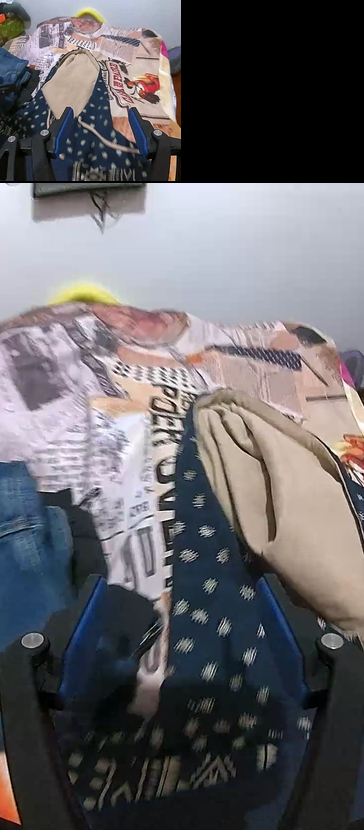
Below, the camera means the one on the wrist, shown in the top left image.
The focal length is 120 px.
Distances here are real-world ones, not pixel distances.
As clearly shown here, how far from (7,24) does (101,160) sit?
1687mm

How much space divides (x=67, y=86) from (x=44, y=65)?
0.766 ft

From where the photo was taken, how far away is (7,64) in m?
0.373

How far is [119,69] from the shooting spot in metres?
0.476

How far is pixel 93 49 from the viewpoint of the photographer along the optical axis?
520 mm

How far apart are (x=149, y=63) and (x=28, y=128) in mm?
556

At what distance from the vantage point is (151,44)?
0.524 metres

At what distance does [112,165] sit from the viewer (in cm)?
17.4

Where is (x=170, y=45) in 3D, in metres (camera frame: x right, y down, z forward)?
(1.023, -0.573, 1.166)

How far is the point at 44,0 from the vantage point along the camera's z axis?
106.9 cm

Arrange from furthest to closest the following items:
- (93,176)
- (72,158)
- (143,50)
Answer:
1. (143,50)
2. (72,158)
3. (93,176)

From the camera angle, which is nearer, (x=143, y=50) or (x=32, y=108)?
(x=32, y=108)

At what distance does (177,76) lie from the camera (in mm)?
1112

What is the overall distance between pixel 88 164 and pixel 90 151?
0.088 ft

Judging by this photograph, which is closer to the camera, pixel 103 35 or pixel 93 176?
pixel 93 176

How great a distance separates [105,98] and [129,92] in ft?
0.486

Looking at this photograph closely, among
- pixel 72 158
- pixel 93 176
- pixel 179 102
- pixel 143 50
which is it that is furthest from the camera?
pixel 179 102

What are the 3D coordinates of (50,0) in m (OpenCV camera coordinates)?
(-0.530, -1.081, 1.066)

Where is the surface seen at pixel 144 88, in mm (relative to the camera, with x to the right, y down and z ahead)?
(206, -4, 411)

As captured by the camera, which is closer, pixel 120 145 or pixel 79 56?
pixel 120 145

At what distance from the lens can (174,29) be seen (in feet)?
3.242

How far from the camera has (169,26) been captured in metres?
0.987

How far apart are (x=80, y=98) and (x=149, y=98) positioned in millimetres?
258
